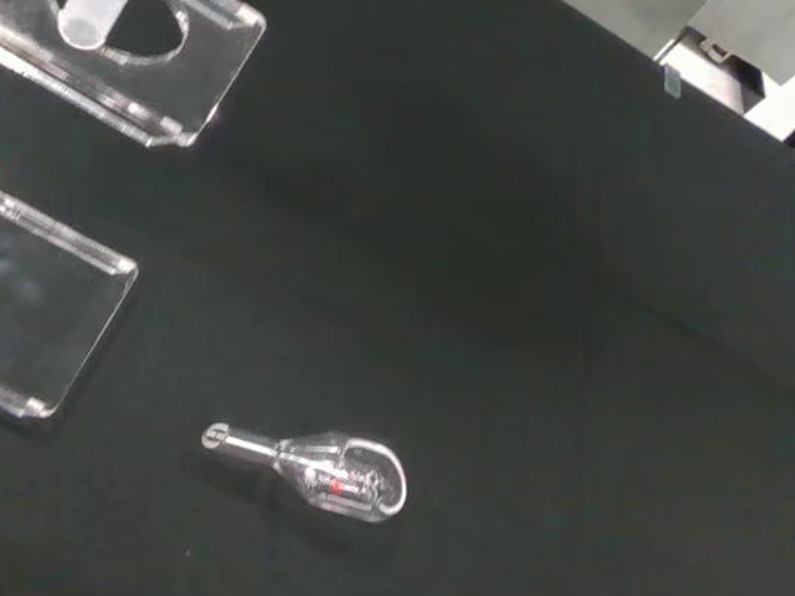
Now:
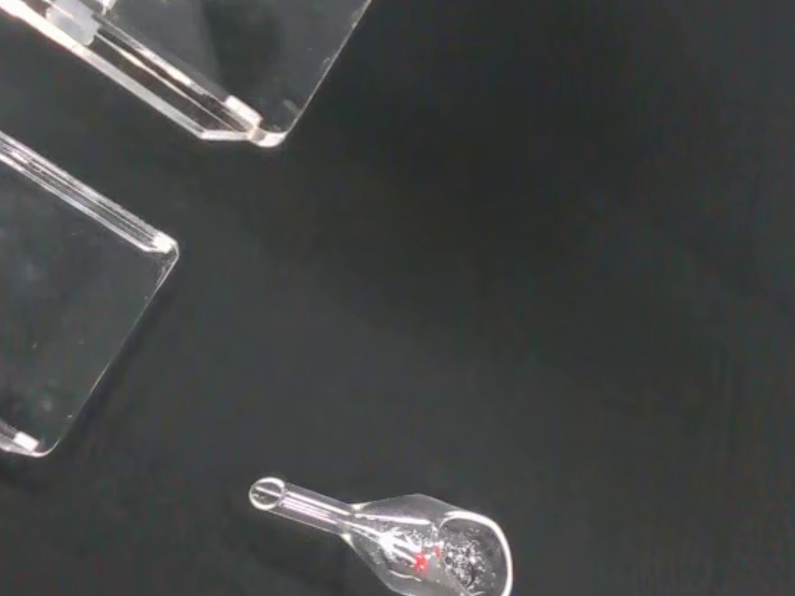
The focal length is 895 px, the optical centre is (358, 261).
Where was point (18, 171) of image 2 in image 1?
[13, 220]
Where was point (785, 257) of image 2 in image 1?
[624, 262]
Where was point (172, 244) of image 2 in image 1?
[132, 266]
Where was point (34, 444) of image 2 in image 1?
[42, 405]
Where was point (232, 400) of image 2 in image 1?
[185, 375]
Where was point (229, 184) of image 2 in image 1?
[172, 223]
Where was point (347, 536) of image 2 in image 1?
[277, 466]
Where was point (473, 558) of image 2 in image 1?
[377, 479]
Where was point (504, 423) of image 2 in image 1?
[398, 388]
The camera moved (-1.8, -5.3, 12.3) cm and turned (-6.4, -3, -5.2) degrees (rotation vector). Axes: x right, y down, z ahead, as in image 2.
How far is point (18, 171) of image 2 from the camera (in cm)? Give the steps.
Match in image 1: (13, 220)
Lens distortion: small
With the camera's turn undone = (13, 220) rotated by (6.4, 3, 5.2) degrees = (71, 92)
Disparity in y = 92 − 171 = -79 px
Pixels from centre = 92 − 261 = -169 px
Depth = (focal length × move down − pixels from centre × move ahead) / disparity = (895 × (-5.3) − (-169) × 12.3) / (-79) = (-4743.5 − (-2078.7)) / (-79) = -2664.8 / (-79) = 33.7 cm
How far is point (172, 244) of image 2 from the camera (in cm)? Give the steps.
Match in image 1: (132, 266)
Lens distortion: small
With the camera's turn undone = (132, 266) rotated by (6.4, 3, 5.2) degrees = (185, 148)
Disparity in y = 148 − 244 = -96 px
Pixels from centre = 148 − 261 = -113 px
Depth = (focal length × move down − pixels from centre × move ahead) / disparity = (895 × (-5.3) − (-113) × 12.3) / (-96) = (-4743.5 − (-1389.9)) / (-96) = -3353.6 / (-96) = 34.9 cm
